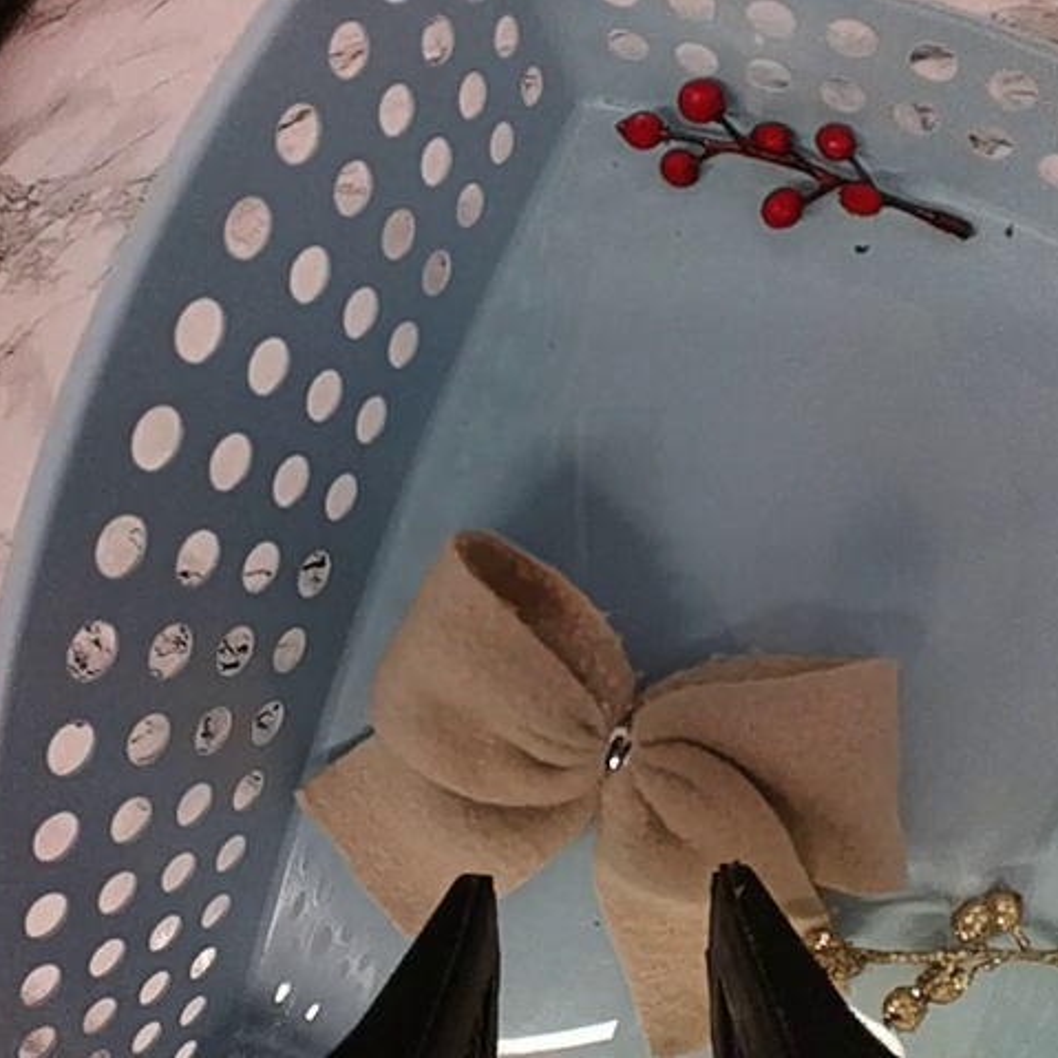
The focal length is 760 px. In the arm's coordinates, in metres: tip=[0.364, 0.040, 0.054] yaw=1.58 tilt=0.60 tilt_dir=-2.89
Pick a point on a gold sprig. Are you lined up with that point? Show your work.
Gold sprig: at (995, 915)
Spot straight below the gripper: (631, 844)
Error right in the image ≈ 0.067 m
Error up in the image ≈ -0.019 m
Image right, in the arm's axes = (cos(yaw), sin(yaw)) = (cos(1.58), sin(1.58)) = (-0.009, 1.000)
Image up, in the arm's axes = (-sin(yaw), cos(yaw)) = (-1.000, -0.009)
Move = error right * image right + error up * image up = 0.067 * (-0.009, 1.000) + (-0.019) * (-1.000, -0.009) = (0.018, 0.067) m
Goal = tip + move = (0.364, 0.040) + (0.018, 0.067) = (0.382, 0.107) m
Length of the move = sqrt(0.018^2 + 0.067^2) = 0.069 m
Lined up (within 0.02 m)? 0.069 >= 0.02, so no
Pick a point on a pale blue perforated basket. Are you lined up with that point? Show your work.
Pale blue perforated basket: at (409, 312)
Spot straight below the gripper: (631, 844)
Error right in the image ≈ -0.037 m
Error up in the image ≈ 0.094 m
Image right, in the arm's axes = (cos(yaw), sin(yaw)) = (cos(1.58), sin(1.58)) = (-0.009, 1.000)
Image up, in the arm's axes = (-sin(yaw), cos(yaw)) = (-1.000, -0.009)
Move = error right * image right + error up * image up = -0.037 * (-0.009, 1.000) + 0.094 * (-1.000, -0.009) = (-0.094, -0.038) m
Goal = tip + move = (0.364, 0.040) + (-0.094, -0.038) = (0.270, 0.002) m
Length of the move = sqrt((-0.094)^2 + (-0.038)^2) = 0.101 m
Lined up (within 0.02 m)? 0.101 >= 0.02, so no
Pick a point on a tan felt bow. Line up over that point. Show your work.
Tan felt bow: at (763, 758)
Spot straight below the gripper: (631, 844)
Error right in the image ≈ 0.022 m
Error up in the image ≈ 0.017 m
Image right, in the arm's axes = (cos(yaw), sin(yaw)) = (cos(1.58), sin(1.58)) = (-0.009, 1.000)
Image up, in the arm's axes = (-sin(yaw), cos(yaw)) = (-1.000, -0.009)
Move = error right * image right + error up * image up = 0.022 * (-0.009, 1.000) + 0.017 * (-1.000, -0.009) = (-0.017, 0.022) m
Goal = tip + move = (0.364, 0.040) + (-0.017, 0.022) = (0.347, 0.062) m
Length of the move = sqrt((-0.017)^2 + 0.022^2) = 0.028 m
Lined up to begin with (within 0.02 m)? 0.028 >= 0.02, so no
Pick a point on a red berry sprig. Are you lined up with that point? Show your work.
Red berry sprig: at (774, 142)
Spot straight below the gripper: (631, 844)
Error right in the image ≈ 0.031 m
Error up in the image ≈ 0.133 m
Image right, in the arm's axes = (cos(yaw), sin(yaw)) = (cos(1.58), sin(1.58)) = (-0.009, 1.000)
Image up, in the arm's axes = (-sin(yaw), cos(yaw)) = (-1.000, -0.009)
Move = error right * image right + error up * image up = 0.031 * (-0.009, 1.000) + 0.133 * (-1.000, -0.009) = (-0.133, 0.030) m
Goal = tip + move = (0.364, 0.040) + (-0.133, 0.030) = (0.231, 0.070) m
Length of the move = sqrt((-0.133)^2 + 0.030^2) = 0.136 m
Lined up (within 0.02 m)? 0.136 >= 0.02, so no
